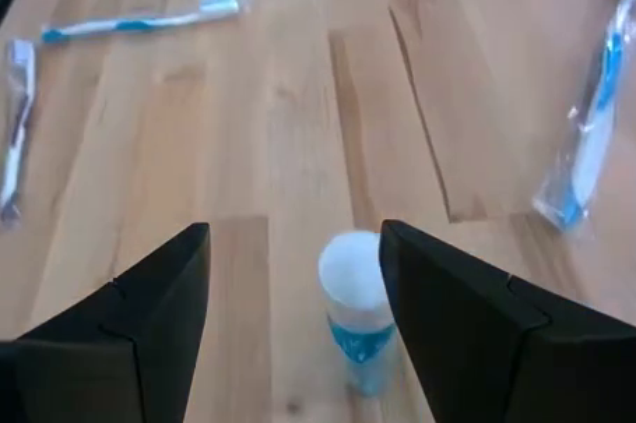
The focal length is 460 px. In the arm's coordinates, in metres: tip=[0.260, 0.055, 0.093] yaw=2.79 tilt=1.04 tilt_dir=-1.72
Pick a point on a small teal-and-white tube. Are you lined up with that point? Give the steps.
Small teal-and-white tube: at (358, 300)
Going straight down, the gripper lands at: (330, 294)
Error right in the picture ≈ 0.007 m
Error up in the picture ≈ -0.003 m
Picture right, in the arm's axes = (cos(yaw), sin(yaw)) = (cos(2.79), sin(2.79)) = (-0.939, 0.344)
Picture up, in the arm's axes = (-sin(yaw), cos(yaw)) = (-0.344, -0.939)
Move = error right × picture right + error up × picture up = 0.007 × (-0.939, 0.344) + (-0.003) × (-0.344, -0.939) = (-0.006, 0.005) m
Goal = tip + move = (0.260, 0.055) + (-0.006, 0.005) = (0.254, 0.060) m
Length of the move = √((-0.006)² + 0.005²) = 0.008 m
Lined up (within 0.02 m)? 0.008 < 0.02, so yes
